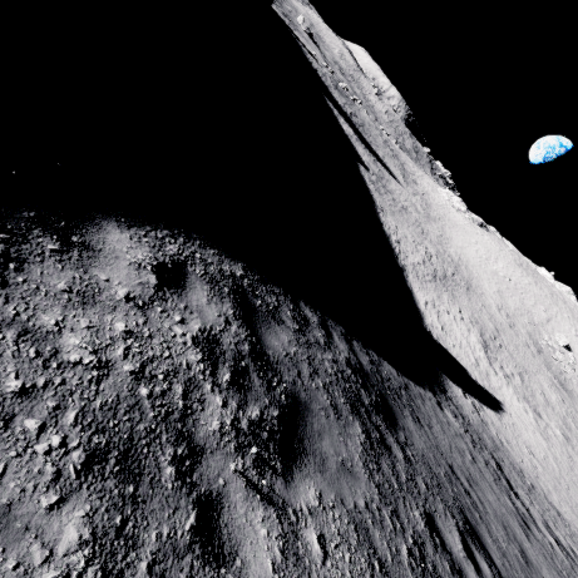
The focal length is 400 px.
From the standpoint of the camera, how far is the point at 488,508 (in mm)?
9391

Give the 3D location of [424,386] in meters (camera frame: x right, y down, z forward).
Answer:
(5.74, 4.10, 16.37)

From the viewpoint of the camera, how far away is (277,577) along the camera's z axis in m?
2.70

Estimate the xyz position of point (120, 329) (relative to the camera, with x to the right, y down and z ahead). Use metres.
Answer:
(-1.20, 0.29, 3.10)

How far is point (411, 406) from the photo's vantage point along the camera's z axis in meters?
10.3

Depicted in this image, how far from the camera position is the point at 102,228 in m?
3.75

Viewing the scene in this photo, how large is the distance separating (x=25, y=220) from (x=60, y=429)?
163 cm

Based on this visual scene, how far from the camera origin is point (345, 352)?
306 inches

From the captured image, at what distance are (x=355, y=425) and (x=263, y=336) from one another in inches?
74.7

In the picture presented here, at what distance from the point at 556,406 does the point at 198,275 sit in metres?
45.3

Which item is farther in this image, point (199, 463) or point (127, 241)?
point (127, 241)

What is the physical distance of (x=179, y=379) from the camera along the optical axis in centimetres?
322

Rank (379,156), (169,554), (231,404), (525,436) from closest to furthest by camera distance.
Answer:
(169,554), (231,404), (525,436), (379,156)

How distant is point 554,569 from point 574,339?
64.0m

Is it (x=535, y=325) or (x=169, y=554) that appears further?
(x=535, y=325)

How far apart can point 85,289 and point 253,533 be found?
2.08 m

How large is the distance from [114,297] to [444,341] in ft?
103

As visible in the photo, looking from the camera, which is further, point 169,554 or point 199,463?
point 199,463

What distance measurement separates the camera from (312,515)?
11.0 feet

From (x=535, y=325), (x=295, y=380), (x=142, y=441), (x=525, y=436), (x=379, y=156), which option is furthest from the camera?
(x=379, y=156)

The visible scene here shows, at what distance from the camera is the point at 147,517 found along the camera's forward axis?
233cm

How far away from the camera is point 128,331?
3139 millimetres

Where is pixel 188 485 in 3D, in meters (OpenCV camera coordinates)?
(-0.62, 1.25, 2.66)
